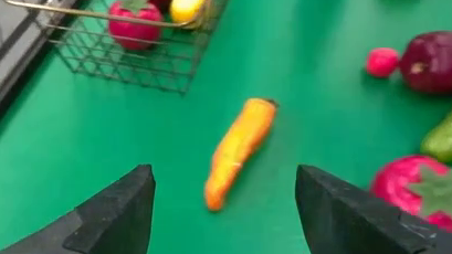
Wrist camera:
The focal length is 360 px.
The longest visible dimension of the orange carrot is 12.2 cm.
From the look of it, the orange carrot is 35.0 cm from the camera.
For the orange carrot, the width is 3.0 cm.
The red tomato-like fruit at x=382, y=59 and the orange carrot at x=248, y=131 sit about 18.4 cm from each other.
